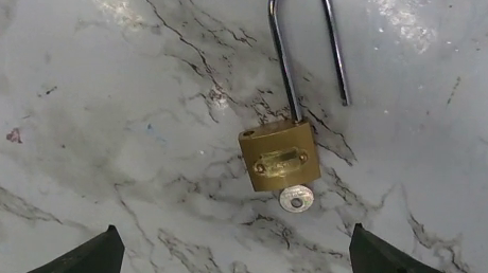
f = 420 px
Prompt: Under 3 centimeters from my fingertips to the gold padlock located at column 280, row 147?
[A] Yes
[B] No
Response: [B]

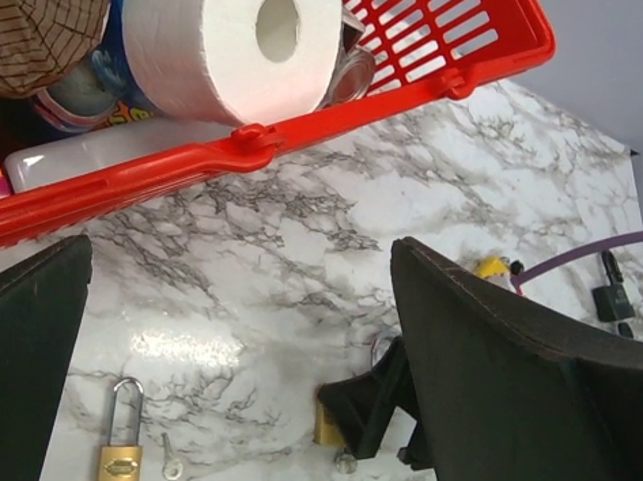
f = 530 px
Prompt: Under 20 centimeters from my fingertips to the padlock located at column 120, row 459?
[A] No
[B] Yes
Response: [A]

